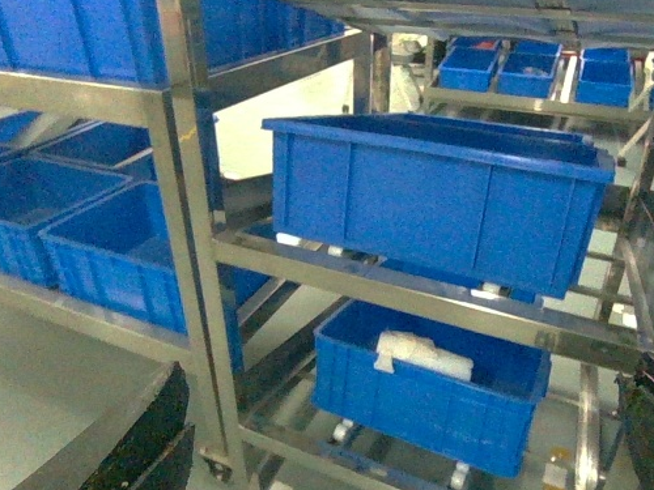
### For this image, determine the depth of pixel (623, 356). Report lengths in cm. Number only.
59.2

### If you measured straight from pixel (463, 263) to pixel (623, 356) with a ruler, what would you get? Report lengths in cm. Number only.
22.3

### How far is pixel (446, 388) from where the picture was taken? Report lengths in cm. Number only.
90.5

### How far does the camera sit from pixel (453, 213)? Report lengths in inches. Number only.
27.0

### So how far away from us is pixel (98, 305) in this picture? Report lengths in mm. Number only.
1185

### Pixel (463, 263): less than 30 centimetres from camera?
no

